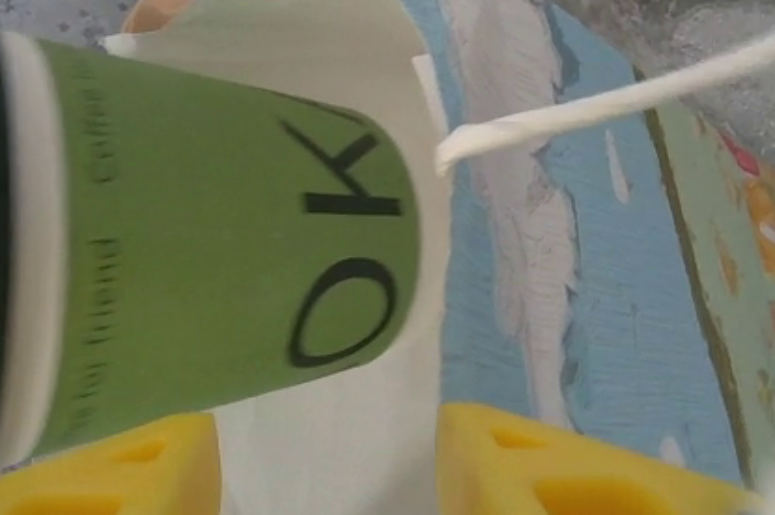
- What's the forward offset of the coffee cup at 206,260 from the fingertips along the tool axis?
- Close to 0.030 metres.
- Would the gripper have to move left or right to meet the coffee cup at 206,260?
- Easy: left.
